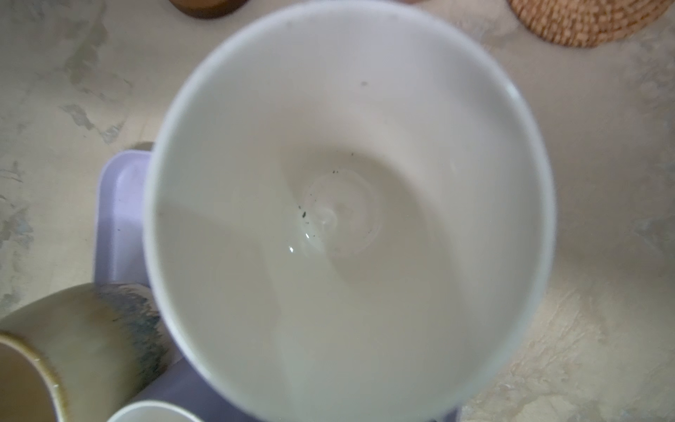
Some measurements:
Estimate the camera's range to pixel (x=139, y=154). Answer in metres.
0.199 metres from the camera.
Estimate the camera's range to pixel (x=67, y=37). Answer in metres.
0.221 metres from the camera.
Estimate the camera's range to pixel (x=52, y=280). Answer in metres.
0.233 metres from the camera.
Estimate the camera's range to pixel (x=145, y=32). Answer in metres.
0.208 metres from the camera.
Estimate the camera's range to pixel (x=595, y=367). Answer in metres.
0.159 metres from the camera.
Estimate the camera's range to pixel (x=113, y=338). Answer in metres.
0.142 metres from the camera.
